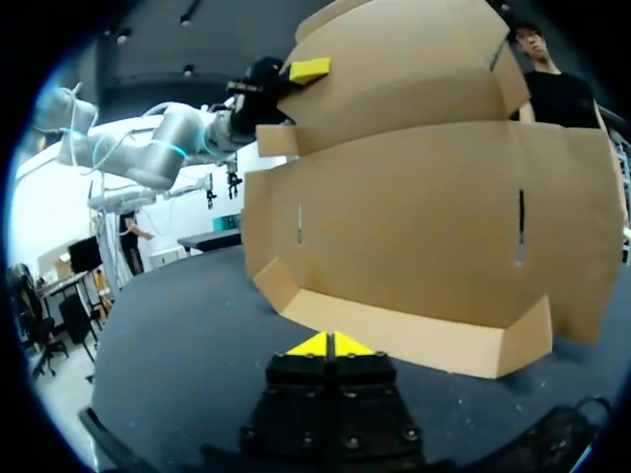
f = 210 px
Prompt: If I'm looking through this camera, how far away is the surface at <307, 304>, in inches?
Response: 8.0

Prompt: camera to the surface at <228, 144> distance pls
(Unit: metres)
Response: 0.308

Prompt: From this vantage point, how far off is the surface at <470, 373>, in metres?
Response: 0.086

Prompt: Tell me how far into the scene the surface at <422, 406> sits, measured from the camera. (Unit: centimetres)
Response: 7.6

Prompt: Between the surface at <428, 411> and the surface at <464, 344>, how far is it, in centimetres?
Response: 5.9

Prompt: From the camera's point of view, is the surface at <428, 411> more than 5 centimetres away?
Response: Yes

